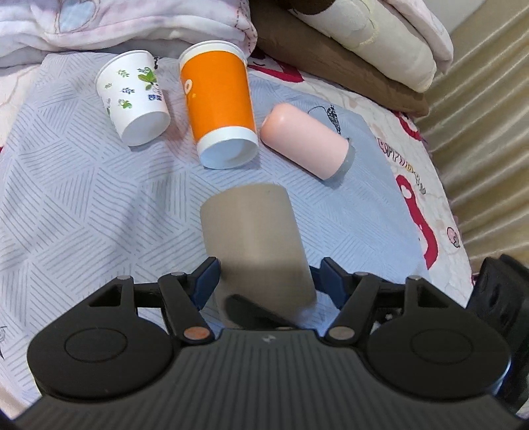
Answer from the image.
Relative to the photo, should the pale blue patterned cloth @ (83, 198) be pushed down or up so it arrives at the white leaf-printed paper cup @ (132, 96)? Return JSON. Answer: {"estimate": "up"}
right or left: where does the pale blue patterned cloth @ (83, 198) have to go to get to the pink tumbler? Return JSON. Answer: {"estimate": "right"}
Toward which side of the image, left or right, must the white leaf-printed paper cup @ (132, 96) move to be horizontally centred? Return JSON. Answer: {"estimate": "right"}
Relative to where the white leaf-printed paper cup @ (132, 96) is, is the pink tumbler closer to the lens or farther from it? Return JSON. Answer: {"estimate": "farther"}
